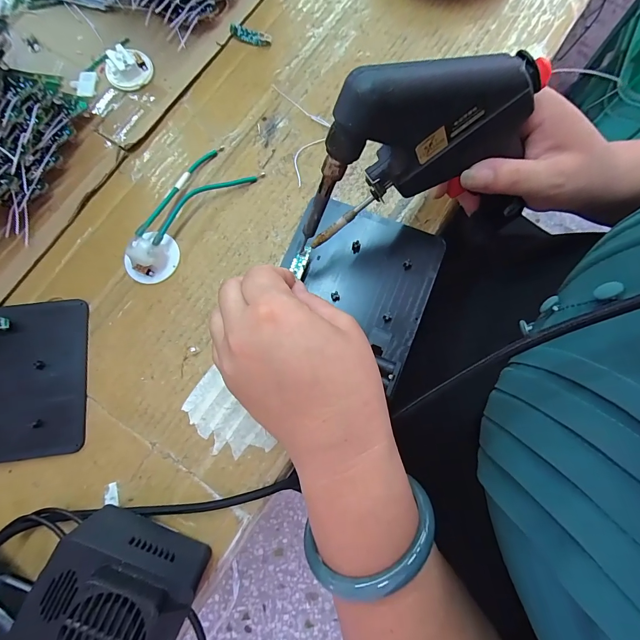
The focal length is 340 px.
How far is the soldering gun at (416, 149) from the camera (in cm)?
20.3
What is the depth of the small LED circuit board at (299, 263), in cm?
24.8
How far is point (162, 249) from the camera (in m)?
0.258
